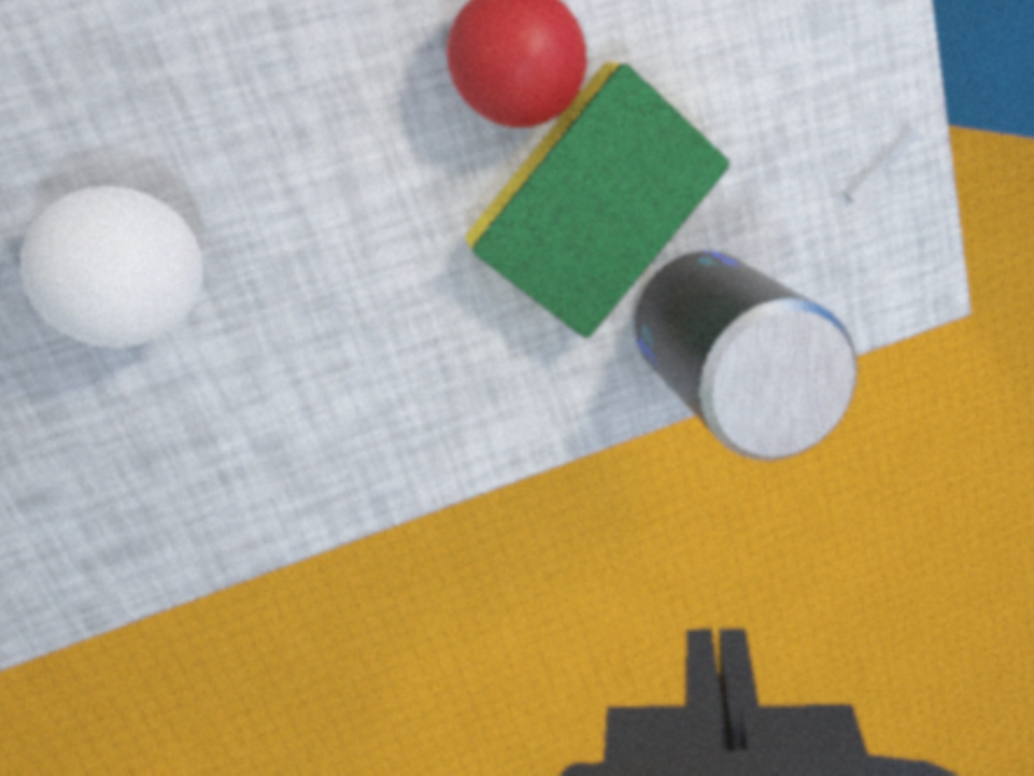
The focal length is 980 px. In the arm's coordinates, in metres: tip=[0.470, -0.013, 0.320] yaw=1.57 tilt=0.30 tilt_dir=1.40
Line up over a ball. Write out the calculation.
Ball: at (518, 54)
Spot straight below the gripper: (459, 242)
Error right in the image ~ 0.023 m
Error up in the image ~ 0.088 m
Image right, in the arm's axes = (cos(yaw), sin(yaw)) = (cos(1.57), sin(1.57)) = (0.001, 1.000)
Image up, in the arm's axes = (-sin(yaw), cos(yaw)) = (-1.000, 0.001)
Move = error right * image right + error up * image up = 0.023 * (0.001, 1.000) + 0.088 * (-1.000, 0.001) = (-0.088, 0.023) m
Goal = tip + move = (0.470, -0.013) + (-0.088, 0.023) = (0.382, 0.010) m
Length of the move = sqrt((-0.088)**2 + 0.023**2) = 0.091 m
Lined up already (within 0.02 m)? 0.091 >= 0.02, so no
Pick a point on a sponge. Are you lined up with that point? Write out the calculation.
Sponge: at (597, 199)
Spot straight below the gripper: (459, 242)
Error right in the image ~ 0.061 m
Error up in the image ~ 0.023 m
Image right, in the arm's axes = (cos(yaw), sin(yaw)) = (cos(1.57), sin(1.57)) = (0.001, 1.000)
Image up, in the arm's axes = (-sin(yaw), cos(yaw)) = (-1.000, 0.001)
Move = error right * image right + error up * image up = 0.061 * (0.001, 1.000) + 0.023 * (-1.000, 0.001) = (-0.023, 0.061) m
Goal = tip + move = (0.470, -0.013) + (-0.023, 0.061) = (0.447, 0.048) m
Length of the move = sqrt((-0.023)**2 + 0.061**2) = 0.065 m
Lined up (within 0.02 m)? 0.065 >= 0.02, so no
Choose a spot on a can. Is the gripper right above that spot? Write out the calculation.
Can: at (746, 355)
Spot straight below the gripper: (459, 242)
Error right in the image ~ 0.104 m
Error up in the image ~ -0.033 m
Image right, in the arm's axes = (cos(yaw), sin(yaw)) = (cos(1.57), sin(1.57)) = (0.001, 1.000)
Image up, in the arm's axes = (-sin(yaw), cos(yaw)) = (-1.000, 0.001)
Move = error right * image right + error up * image up = 0.104 * (0.001, 1.000) + (-0.033) * (-1.000, 0.001) = (0.033, 0.104) m
Goal = tip + move = (0.470, -0.013) + (0.033, 0.104) = (0.503, 0.091) m
Length of the move = sqrt(0.033**2 + 0.104**2) = 0.109 m
Lined up (within 0.02 m)? 0.109 >= 0.02, so no
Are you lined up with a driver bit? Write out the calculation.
Driver bit: at (881, 164)
Spot straight below the gripper: (459, 242)
Error right in the image ~ 0.222 m
Error up in the image ~ 0.028 m
Image right, in the arm's axes = (cos(yaw), sin(yaw)) = (cos(1.57), sin(1.57)) = (0.001, 1.000)
Image up, in the arm's axes = (-sin(yaw), cos(yaw)) = (-1.000, 0.001)
Move = error right * image right + error up * image up = 0.222 * (0.001, 1.000) + 0.028 * (-1.000, 0.001) = (-0.028, 0.222) m
Goal = tip + move = (0.470, -0.013) + (-0.028, 0.222) = (0.442, 0.209) m
Length of the move = sqrt((-0.028)**2 + 0.222**2) = 0.224 m
Lined up (within 0.02 m)? 0.224 >= 0.02, so no
